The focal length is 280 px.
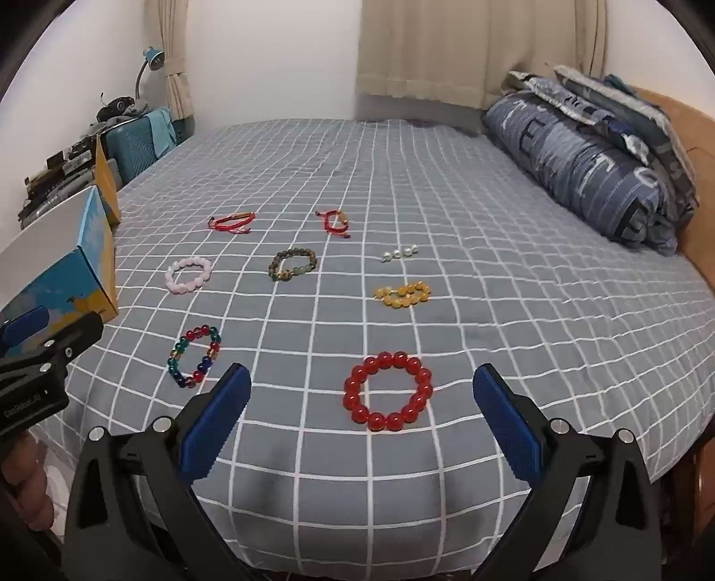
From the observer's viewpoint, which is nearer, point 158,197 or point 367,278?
point 367,278

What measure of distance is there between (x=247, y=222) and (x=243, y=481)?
387 mm

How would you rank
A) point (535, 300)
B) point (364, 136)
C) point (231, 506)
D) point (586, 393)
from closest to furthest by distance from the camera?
point (231, 506)
point (586, 393)
point (535, 300)
point (364, 136)

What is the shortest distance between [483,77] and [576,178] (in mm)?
602

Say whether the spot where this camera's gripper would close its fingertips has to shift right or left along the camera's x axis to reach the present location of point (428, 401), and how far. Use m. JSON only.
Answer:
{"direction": "right", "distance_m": 0.050}

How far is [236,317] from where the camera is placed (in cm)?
26.6

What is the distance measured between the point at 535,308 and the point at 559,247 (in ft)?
0.706

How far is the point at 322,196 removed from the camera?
52.8 centimetres

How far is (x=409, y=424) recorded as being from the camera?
0.623 feet

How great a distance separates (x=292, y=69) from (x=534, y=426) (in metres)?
1.363

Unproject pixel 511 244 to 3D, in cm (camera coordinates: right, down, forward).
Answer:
(24.6, -7.9, 41.0)

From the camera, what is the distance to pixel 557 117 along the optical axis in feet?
1.965

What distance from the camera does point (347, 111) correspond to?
104.1 cm

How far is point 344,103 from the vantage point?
3.334 feet

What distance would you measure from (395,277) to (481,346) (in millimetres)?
127

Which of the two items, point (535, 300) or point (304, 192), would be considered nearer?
point (535, 300)

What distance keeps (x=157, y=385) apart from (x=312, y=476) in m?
0.169

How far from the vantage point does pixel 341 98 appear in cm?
99.9

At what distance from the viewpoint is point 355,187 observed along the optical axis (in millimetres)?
578

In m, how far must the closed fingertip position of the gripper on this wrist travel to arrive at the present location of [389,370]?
0.107

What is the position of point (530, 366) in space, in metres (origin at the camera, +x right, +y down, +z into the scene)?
(0.166, 0.075, 0.232)

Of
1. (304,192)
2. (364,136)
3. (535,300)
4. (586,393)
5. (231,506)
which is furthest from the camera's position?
(364,136)

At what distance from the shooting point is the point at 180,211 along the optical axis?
0.477 metres

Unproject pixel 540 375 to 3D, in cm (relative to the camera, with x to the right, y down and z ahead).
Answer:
(17.2, 8.3, 22.2)

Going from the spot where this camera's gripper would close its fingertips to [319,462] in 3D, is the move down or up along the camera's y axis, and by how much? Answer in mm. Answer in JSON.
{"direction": "down", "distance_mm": 83}

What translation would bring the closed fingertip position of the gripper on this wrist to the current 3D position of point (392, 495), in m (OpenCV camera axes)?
(0.017, 0.100, 0.017)

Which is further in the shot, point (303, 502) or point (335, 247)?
point (335, 247)
